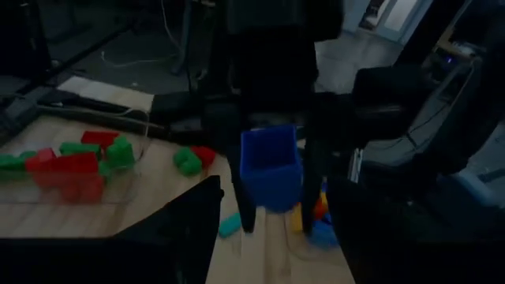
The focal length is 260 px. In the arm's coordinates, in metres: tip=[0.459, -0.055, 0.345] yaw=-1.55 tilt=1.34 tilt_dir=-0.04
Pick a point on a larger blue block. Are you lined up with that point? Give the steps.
Larger blue block: at (260, 177)
Where the gripper would land if lowered vertically: below the picture
Offset right in the picture ≈ -0.004 m
Offset up in the picture ≈ 0.023 m
Picture right, in the arm's axes = (cos(yaw), sin(yaw)) = (cos(-1.55), sin(-1.55)) = (0.021, -1.000)
Picture up, in the arm's axes = (-sin(yaw), cos(yaw)) = (1.000, 0.021)
Move = offset right × picture right + offset up × picture up = -0.004 × (0.021, -1.000) + 0.023 × (1.000, 0.021) = (0.023, 0.004) m
New position = tip + move = (0.459, -0.055) + (0.023, 0.004) = (0.482, -0.051) m
Length of the move = √(0.023² + 0.004²) = 0.023 m
Lined up (within 0.02 m)? 0.023 ≥ 0.02, so no
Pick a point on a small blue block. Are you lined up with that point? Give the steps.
Small blue block: at (230, 225)
Where the gripper would land if lowered vertically: below the picture
Offset right in the picture ≈ 0.029 m
Offset up in the picture ≈ 0.227 m
Picture right, in the arm's axes = (cos(yaw), sin(yaw)) = (cos(-1.55), sin(-1.55)) = (0.021, -1.000)
Picture up, in the arm's axes = (-sin(yaw), cos(yaw)) = (1.000, 0.021)
Move = offset right × picture right + offset up × picture up = 0.029 × (0.021, -1.000) + 0.227 × (1.000, 0.021) = (0.228, -0.024) m
New position = tip + move = (0.459, -0.055) + (0.228, -0.024) = (0.687, -0.079) m
Length of the move = √(0.228² + (-0.024)²) = 0.229 m
Lined up (within 0.02 m)? 0.229 ≥ 0.02, so no
